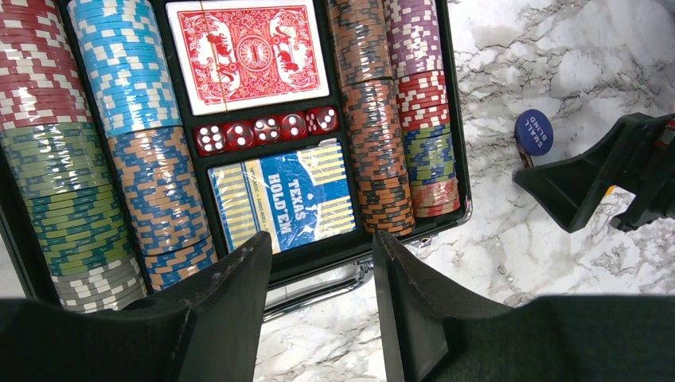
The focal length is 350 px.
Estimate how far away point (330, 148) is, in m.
0.241
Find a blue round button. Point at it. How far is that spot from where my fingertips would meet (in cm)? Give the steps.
Where the fingertips would meet: pixel (323, 238), depth ≈ 14.9 cm
Blue round button: pixel (532, 123), depth ≈ 34.3 cm
Ahead = object depth - fingertip depth = 34.3 - 14.9 = 19.4 cm
Right of the fingertips ≈ 20.0 cm
Down from the fingertips ≈ -9.0 cm
Straight-line distance = √(ahead² + right² + down²) = √(19.4² + 20.0² + (-9.0)²) = 29.3 cm
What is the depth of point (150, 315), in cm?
5.9
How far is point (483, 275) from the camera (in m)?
0.348
